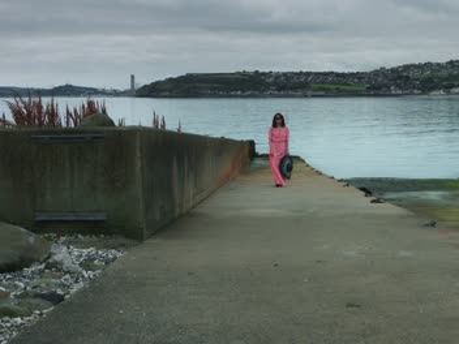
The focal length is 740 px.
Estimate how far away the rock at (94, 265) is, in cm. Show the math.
Edges: (79, 264), (105, 266)
Actual size ≈ 22.3 cm
Size in pixels = √((105 - 79)² + (266 - 264)²) = 26 px
Depth = focal length × actual size / size in pixels = 740 × 22.3 / 26 = 634.7 cm
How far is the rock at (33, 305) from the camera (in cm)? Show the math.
Edges: (17, 304), (53, 304)
Actual size ≈ 24.9 cm
Size in pixels = 53 - 17 = 36 px
Depth = focal length × actual size / size in pixels = 740 × 24.9 / 36 = 511.8 cm
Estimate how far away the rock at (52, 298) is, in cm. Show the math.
Edges: (37, 293), (61, 302)
Actual size ≈ 18.3 cm
Size in pixels = √((61 - 37)² + (302 - 293)²) = 26 px
Depth = focal length × actual size / size in pixels = 740 × 18.3 / 26 = 520.8 cm
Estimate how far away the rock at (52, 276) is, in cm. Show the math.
Edges: (40, 275), (62, 275)
Actual size ≈ 17.1 cm
Size in pixels = 62 - 40 = 22 px
Depth = focal length × actual size / size in pixels = 740 × 17.1 / 22 = 575.2 cm
